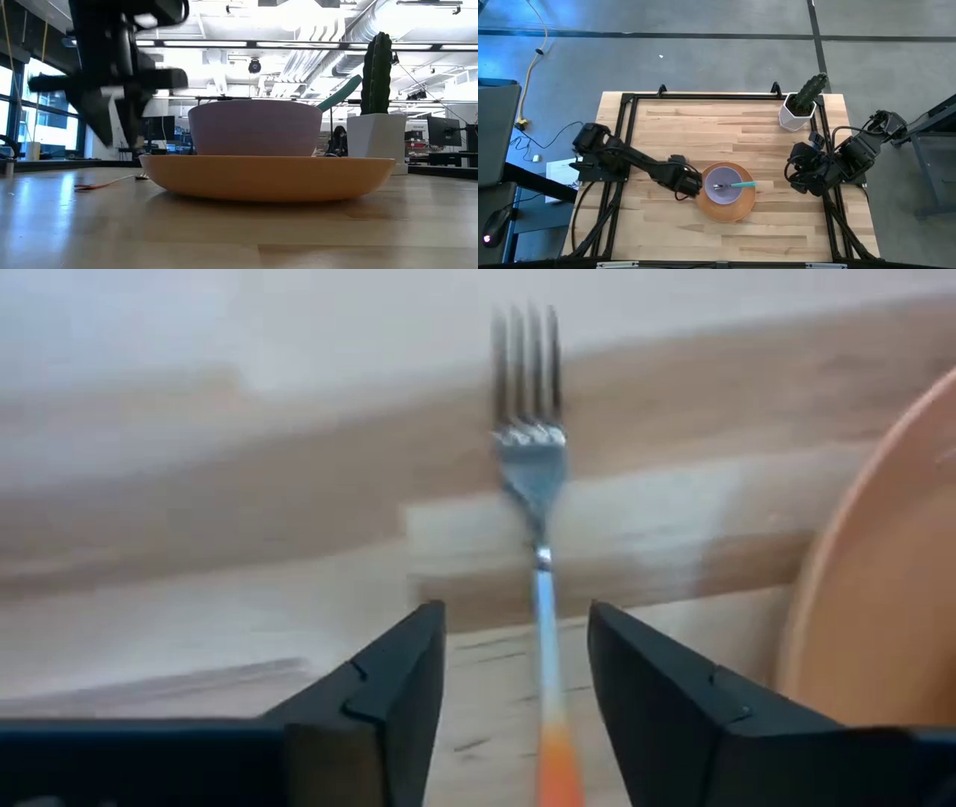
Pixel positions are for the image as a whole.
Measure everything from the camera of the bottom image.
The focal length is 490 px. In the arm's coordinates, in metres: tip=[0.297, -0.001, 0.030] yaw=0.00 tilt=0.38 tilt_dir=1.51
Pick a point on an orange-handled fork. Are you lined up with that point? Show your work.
Orange-handled fork: at (534, 493)
Spot straight below the gripper: (508, 603)
Offset right in the picture ≈ 0.009 m
Offset up in the picture ≈ 0.036 m
Picture right, in the arm's axes = (cos(yaw), sin(yaw)) = (cos(0.00), sin(0.00)) = (1.000, 0.000)
Picture up, in the arm's axes = (-sin(yaw), cos(yaw)) = (0.000, 1.000)
Move = offset right · picture right + offset up · picture up = 0.009 · (1.000, 0.000) + 0.036 · (0.000, 1.000) = (0.009, 0.036) m
New position = tip + move = (0.297, -0.001) + (0.009, 0.036) = (0.306, 0.035) m
Length of the move = √(0.009² + 0.036²) = 0.037 m
Lined up (within 0.02 m)? 0.037 ≥ 0.02, so no
